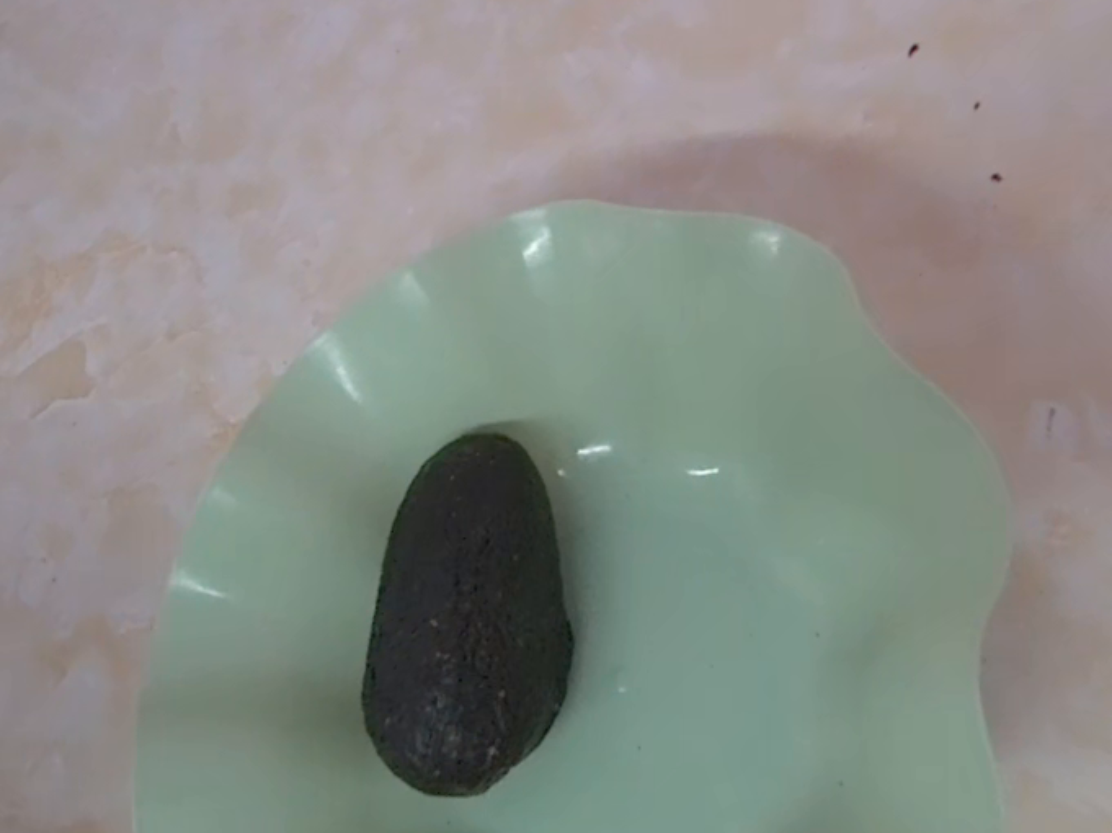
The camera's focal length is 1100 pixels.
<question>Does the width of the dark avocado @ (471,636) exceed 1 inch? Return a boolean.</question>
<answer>true</answer>
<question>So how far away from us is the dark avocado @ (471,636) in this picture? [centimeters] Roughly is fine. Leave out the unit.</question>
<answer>28</answer>
